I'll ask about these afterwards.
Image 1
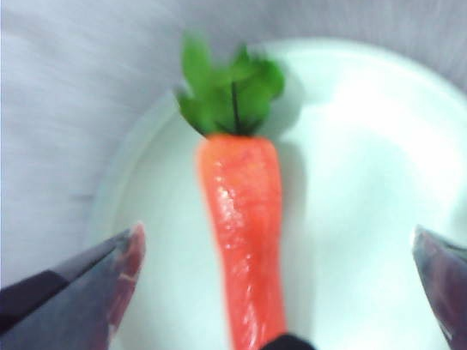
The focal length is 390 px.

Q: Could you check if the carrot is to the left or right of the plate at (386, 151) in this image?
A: left
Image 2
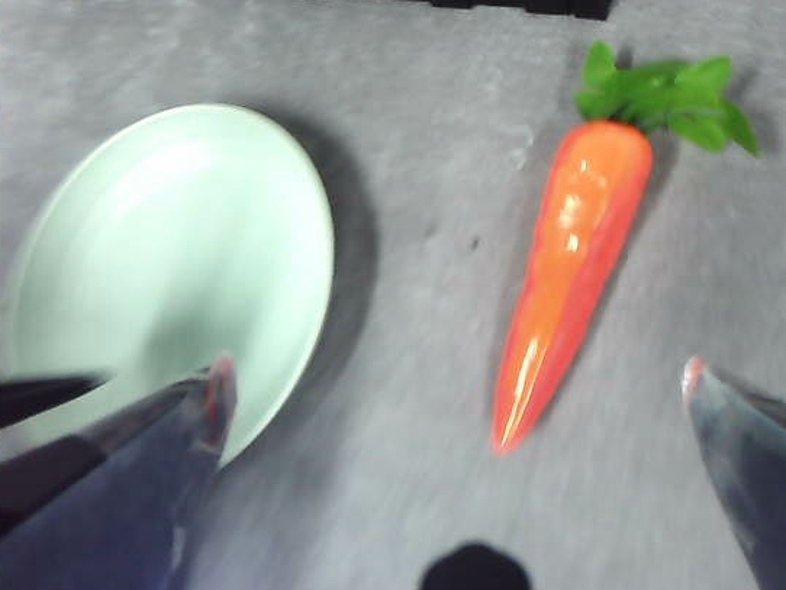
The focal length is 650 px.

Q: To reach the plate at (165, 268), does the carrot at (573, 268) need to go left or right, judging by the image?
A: left
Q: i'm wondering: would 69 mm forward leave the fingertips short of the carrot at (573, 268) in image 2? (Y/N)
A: Y
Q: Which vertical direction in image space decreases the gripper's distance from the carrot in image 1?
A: up
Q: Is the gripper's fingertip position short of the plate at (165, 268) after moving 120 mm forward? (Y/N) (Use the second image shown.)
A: Y
